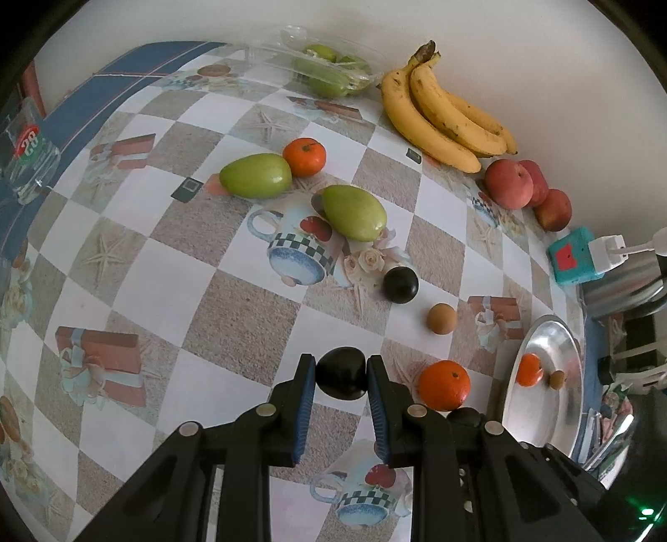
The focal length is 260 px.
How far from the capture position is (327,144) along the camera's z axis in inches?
9.55

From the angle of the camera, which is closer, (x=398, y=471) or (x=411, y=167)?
(x=398, y=471)

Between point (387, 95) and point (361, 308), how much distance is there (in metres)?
0.260

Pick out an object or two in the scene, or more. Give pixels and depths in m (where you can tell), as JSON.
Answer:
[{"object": "glass mug", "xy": [28, 163]}, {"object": "dark plum", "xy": [341, 373], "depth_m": 0.113}]

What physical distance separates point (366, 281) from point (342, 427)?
11.3 centimetres

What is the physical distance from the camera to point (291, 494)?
126 mm

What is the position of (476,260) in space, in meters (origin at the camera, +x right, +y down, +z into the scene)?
(0.154, -0.014, 0.248)

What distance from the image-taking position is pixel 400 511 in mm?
136

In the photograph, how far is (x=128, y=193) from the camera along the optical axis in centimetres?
16.9

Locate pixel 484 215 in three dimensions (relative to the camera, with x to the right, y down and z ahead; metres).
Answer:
(0.190, -0.074, 0.282)

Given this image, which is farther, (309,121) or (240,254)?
(309,121)

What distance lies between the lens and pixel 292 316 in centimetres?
17.6

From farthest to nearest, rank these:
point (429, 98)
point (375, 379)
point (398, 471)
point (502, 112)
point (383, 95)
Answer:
point (502, 112) > point (383, 95) > point (429, 98) > point (398, 471) > point (375, 379)

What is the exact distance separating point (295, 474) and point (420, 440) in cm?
12.5

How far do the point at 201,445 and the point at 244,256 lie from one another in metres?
0.143

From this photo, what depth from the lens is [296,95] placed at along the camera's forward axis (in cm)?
26.9

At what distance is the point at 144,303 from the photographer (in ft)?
0.484

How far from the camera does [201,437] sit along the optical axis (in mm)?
58
